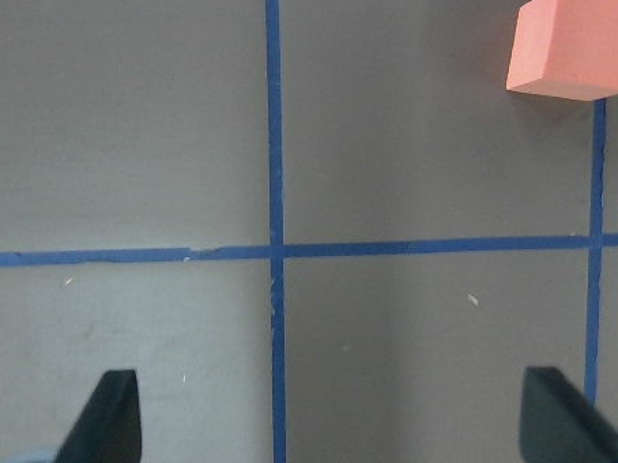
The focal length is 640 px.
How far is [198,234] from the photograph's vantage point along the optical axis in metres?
0.45

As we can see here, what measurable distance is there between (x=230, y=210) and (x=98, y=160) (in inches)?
3.89

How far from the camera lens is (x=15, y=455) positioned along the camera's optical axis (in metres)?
0.45

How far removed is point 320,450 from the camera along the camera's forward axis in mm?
470

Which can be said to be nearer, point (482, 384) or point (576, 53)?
point (576, 53)

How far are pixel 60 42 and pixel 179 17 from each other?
0.274ft

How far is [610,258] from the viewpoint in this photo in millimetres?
477

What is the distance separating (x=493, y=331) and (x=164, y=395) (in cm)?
24.5

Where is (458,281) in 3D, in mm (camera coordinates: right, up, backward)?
(108, -36, -469)

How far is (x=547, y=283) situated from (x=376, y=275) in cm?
12.7

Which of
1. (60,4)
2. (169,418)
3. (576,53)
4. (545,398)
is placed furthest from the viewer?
(169,418)

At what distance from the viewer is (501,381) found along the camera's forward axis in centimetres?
47.7

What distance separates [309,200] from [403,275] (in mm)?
87

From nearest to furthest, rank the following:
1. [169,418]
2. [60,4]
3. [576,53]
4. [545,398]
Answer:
[545,398], [576,53], [60,4], [169,418]

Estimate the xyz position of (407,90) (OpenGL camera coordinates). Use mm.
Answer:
(70, 100, -455)

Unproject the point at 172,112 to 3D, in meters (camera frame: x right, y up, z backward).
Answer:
(-0.096, 0.083, -0.443)

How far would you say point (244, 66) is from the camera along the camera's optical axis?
44.5cm

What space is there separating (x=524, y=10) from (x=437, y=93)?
0.08 meters

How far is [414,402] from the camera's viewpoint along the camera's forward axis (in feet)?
1.55

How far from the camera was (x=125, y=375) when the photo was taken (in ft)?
0.46

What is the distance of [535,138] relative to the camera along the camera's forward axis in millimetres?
466

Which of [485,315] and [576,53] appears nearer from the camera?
[576,53]
